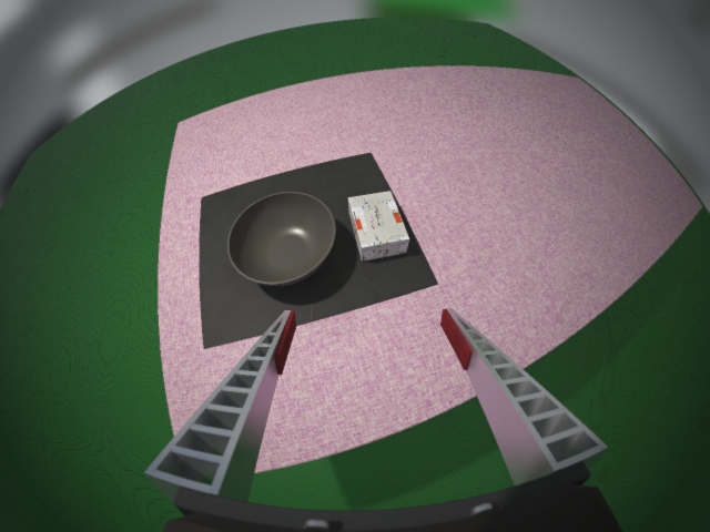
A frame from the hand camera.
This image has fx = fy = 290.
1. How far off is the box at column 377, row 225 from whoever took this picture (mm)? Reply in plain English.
Seen from the camera, the box at column 377, row 225 lies at a depth of 432 millimeters.
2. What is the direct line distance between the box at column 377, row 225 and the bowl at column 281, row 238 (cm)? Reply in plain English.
The vector from the box at column 377, row 225 to the bowl at column 281, row 238 has a length of 16.3 centimeters.
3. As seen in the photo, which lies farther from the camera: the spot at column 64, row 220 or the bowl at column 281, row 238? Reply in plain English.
Of the two, the spot at column 64, row 220 and the bowl at column 281, row 238, the farther is the spot at column 64, row 220.
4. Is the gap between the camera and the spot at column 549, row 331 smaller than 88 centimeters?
yep
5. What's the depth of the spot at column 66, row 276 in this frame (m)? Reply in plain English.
From the lens, the spot at column 66, row 276 is about 1.213 meters away.
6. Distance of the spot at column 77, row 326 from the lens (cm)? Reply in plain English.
The depth of the spot at column 77, row 326 is 105.5 centimeters.
